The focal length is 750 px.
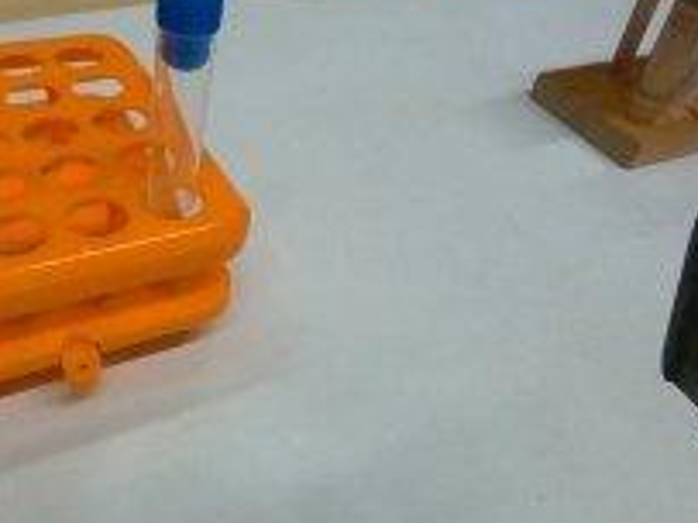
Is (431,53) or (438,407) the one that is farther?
(431,53)

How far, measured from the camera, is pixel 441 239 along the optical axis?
0.300 metres

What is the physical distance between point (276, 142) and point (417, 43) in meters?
0.143

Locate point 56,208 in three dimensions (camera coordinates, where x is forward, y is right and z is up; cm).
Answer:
(19.7, -8.1, 1.4)

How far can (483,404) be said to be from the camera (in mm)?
244

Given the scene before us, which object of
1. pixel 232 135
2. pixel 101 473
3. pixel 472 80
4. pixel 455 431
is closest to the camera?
pixel 101 473

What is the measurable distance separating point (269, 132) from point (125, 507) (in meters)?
0.188

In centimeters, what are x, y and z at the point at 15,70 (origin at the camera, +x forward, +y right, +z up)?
(25.5, -12.2, 7.0)

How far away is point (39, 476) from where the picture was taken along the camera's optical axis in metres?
0.191

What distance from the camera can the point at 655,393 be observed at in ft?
0.868

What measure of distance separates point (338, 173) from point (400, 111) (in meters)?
0.067

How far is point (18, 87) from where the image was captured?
239 millimetres

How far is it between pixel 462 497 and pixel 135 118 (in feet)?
0.509

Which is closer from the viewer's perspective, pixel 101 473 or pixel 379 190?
pixel 101 473

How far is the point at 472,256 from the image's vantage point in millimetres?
297

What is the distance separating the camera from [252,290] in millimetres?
258

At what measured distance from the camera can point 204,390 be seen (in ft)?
0.734

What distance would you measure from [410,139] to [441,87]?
58 mm

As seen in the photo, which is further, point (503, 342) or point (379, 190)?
point (379, 190)

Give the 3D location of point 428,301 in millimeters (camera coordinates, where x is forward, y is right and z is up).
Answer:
(274, 27, -14)

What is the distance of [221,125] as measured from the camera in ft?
1.083

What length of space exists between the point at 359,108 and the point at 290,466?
201 millimetres

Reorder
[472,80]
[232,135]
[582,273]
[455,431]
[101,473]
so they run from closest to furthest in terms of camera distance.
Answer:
[101,473] → [455,431] → [582,273] → [232,135] → [472,80]
